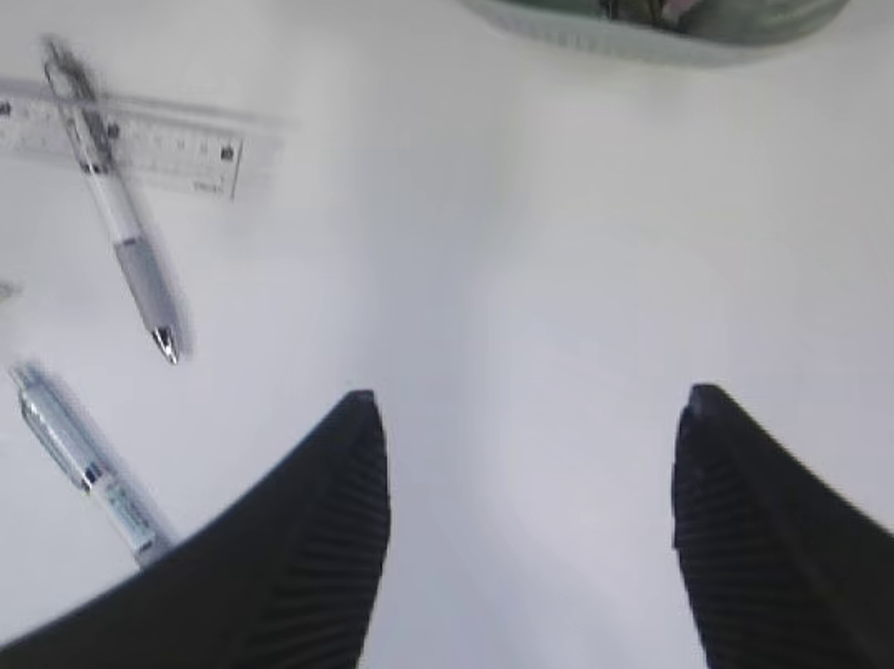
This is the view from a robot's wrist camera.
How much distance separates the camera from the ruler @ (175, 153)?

I'd estimate 13.7 inches.

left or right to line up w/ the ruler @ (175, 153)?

Left.

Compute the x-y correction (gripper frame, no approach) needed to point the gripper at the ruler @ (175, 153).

Move 5.7 inches to the left and 1.5 inches down.

